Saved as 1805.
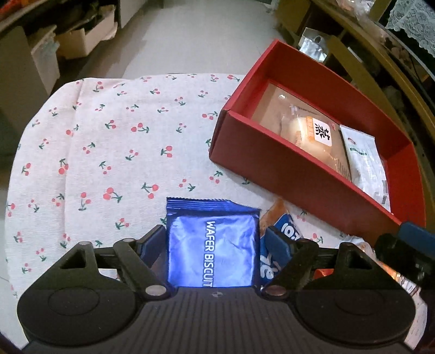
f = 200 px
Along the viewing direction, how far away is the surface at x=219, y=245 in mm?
136

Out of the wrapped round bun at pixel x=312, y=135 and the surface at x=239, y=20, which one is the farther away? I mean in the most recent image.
surface at x=239, y=20

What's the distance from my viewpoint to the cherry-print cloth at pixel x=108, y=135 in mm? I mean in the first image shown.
184

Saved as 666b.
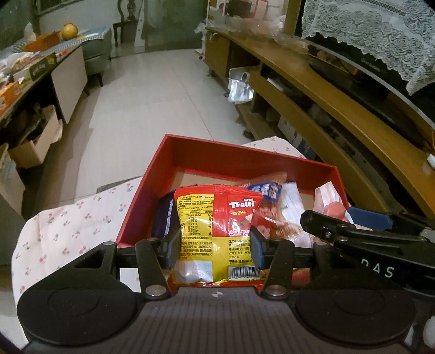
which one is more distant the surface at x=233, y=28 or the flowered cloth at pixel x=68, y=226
surface at x=233, y=28

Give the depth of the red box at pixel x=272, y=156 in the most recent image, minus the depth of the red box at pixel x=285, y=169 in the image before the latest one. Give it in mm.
148

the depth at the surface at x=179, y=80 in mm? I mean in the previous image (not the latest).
236

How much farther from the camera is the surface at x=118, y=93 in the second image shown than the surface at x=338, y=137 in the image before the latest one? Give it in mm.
897

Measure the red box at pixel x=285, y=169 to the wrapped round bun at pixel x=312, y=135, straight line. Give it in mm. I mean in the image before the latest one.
59

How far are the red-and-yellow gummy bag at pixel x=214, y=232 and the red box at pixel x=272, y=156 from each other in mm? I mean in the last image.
204

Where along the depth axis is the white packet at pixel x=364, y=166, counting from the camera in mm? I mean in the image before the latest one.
222

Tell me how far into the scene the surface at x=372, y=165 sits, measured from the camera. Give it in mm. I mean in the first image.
222

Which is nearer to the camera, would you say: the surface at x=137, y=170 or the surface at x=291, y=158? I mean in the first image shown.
surface at x=291, y=158

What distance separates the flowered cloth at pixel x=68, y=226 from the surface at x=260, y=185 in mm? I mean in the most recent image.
305

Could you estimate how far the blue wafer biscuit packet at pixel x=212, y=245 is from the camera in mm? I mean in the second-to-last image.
135

